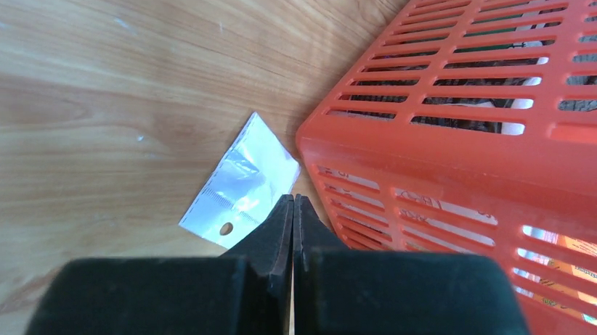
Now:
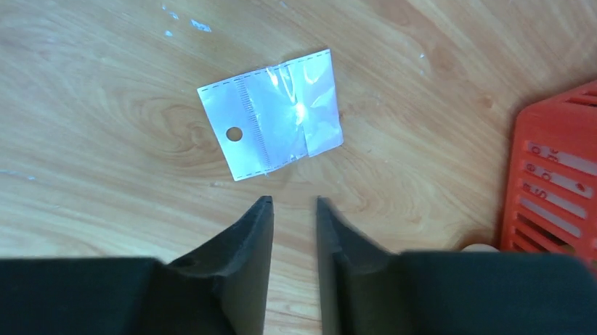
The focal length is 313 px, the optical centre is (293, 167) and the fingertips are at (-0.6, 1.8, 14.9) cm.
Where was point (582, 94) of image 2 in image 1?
[339, 99]
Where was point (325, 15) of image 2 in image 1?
out of view
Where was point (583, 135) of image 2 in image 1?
[353, 155]
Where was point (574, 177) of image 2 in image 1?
[364, 193]
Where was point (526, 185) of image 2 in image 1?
[335, 200]
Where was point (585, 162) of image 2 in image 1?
[367, 181]
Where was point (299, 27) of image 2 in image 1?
out of view
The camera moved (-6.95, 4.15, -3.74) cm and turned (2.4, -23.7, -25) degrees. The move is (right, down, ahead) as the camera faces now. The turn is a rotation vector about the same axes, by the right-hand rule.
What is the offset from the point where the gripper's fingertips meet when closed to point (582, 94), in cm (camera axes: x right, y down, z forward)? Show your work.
Match in image 1: (339, 99)
Lens distortion: small
With the camera's turn undone = (339, 99) rotated by (-2.4, 23.7, 25) degrees = (512, 163)
Shift in x = 512 - 582 = -70 px
Pixels from centre = 512 - 293 = 219 px
Depth = (focal length × move right - pixels from centre × move ahead) / shift = (313 × (-6.95) - 219 × (-3.74)) / (-70) = (-2175.35 - (-819.06)) / (-70) = -1356.29 / (-70) = 19.4 cm
Right of the camera ≈ 18.2 cm
Down from the camera ≈ -4.6 cm
From the fingertips = (right, down, depth) - fingertips = (18.2, -4.6, 19.4) - (-0.6, 1.8, 14.9) = (18.8, -6.4, 4.5) cm
Between the fingers? no
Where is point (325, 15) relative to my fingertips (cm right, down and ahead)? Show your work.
Match in image 1: out of view, so can't triangulate
Depth ≈ 14.5 cm
Right of the camera = (x - centre x) × depth / focal length = (325 - 293) × 14.5 / 313 = 1.5 cm
Down from the camera = (y - centre y) × depth / focal length = (15 - 167) × 14.5 / 313 = -7.0 cm
From the fingertips = (right, down, depth) - fingertips = (1.5, -7.0, 14.5) - (-0.6, 1.8, 14.9) = (2.1, -8.8, -0.4) cm
Between the fingers? no
